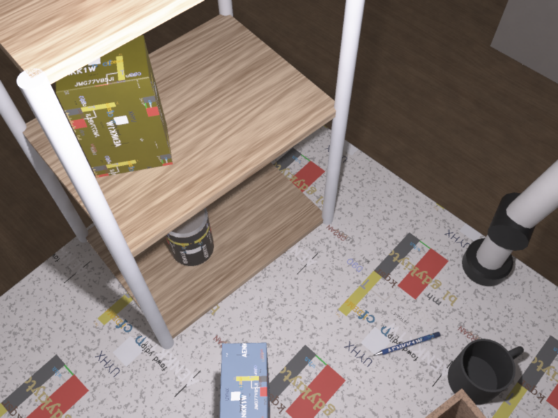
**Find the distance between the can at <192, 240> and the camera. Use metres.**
~0.913 m

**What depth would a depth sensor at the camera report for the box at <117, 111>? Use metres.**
~0.643 m

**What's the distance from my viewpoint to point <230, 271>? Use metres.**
~0.985 m

